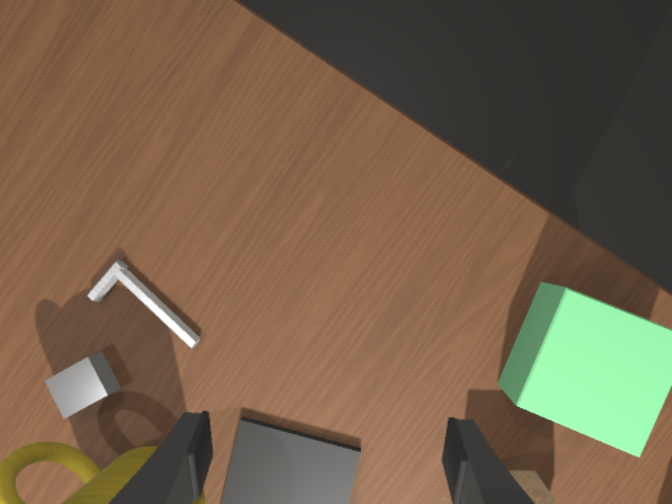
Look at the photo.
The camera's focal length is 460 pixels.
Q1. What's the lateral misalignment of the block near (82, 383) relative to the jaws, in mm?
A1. Left: 146 millimeters

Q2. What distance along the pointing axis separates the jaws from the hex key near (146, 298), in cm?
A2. 14 centimeters

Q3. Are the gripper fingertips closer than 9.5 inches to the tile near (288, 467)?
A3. Yep

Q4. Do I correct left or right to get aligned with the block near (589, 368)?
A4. Right

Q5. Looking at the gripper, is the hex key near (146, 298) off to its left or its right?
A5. Left

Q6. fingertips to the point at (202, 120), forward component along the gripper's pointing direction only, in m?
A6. 0.19 meters

